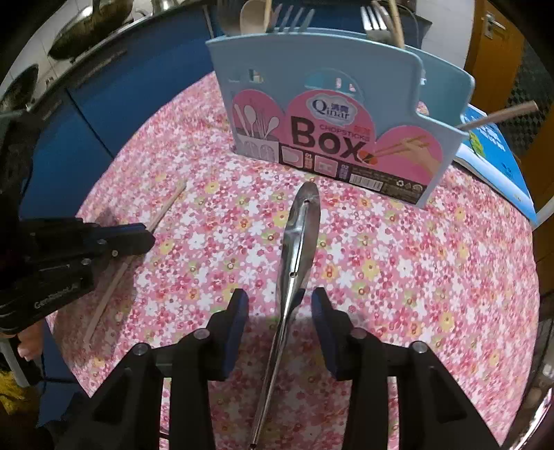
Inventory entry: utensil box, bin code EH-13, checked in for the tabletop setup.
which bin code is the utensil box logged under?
EH-13
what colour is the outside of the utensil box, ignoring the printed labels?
light blue
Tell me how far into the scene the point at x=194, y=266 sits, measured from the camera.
140 millimeters
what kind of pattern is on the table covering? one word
floral
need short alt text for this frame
A metal utensil lies between two black gripper fingers in front of a box of cutlery.
